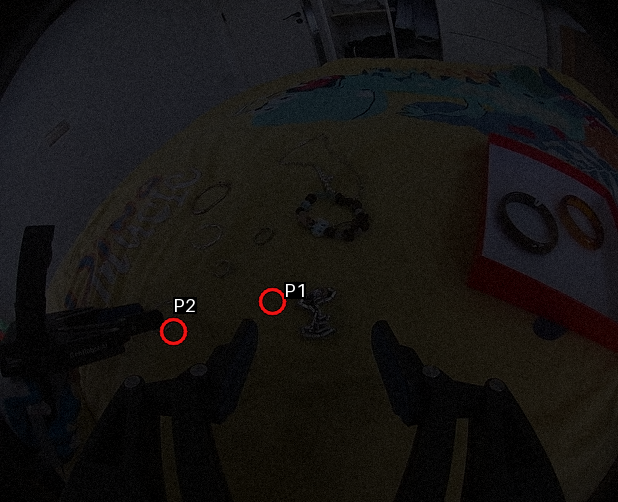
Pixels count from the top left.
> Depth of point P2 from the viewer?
The camera depth at point P2 is 184 mm.
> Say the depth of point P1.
The distance between the camera and point P1 comes out to 185 mm.
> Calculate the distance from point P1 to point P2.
A string stretched from point P1 to point P2 would measure 101 mm.
